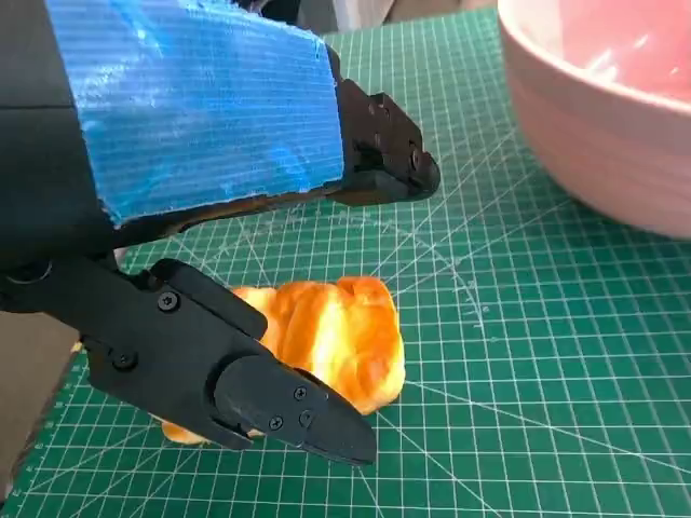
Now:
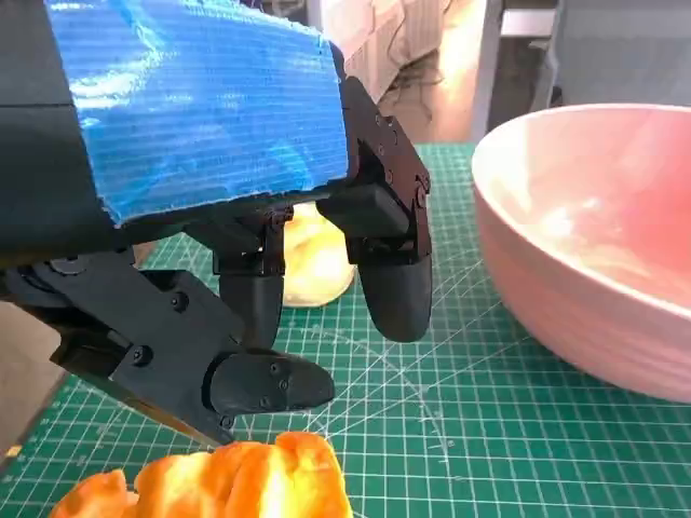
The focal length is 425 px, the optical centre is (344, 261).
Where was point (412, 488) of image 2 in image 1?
[448, 351]
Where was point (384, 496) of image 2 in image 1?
[420, 361]
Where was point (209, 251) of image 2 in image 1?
hidden
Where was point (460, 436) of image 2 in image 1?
[495, 302]
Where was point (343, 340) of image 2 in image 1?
[371, 223]
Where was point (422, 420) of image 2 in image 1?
[456, 290]
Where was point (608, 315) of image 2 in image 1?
[657, 143]
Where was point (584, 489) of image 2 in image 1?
[626, 340]
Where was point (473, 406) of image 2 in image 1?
[508, 273]
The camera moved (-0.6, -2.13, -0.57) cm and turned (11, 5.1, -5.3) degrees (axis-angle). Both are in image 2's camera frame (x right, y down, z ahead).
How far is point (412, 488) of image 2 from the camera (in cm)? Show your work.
Match in image 1: (448, 351)
Lens distortion: small
Corrected for the turn = (448, 351) rotated by (-11, -5.1, 5.3) degrees = (401, 447)
Parallax in y = 447 - 488 = -41 px
Pixels from centre = 447 - 261 = 186 px
Depth = (focal length * move down - pixels from centre * move ahead) / parallax = (425 * (-2.13) - 186 * (-0.57)) / (-41) = (-905.25 - (-106.02)) / (-41) = -799.23 / (-41) = 19.5 cm
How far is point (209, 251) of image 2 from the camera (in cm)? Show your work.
Match in image 1: hidden, so can't triangulate
Depth ~ 32.7 cm
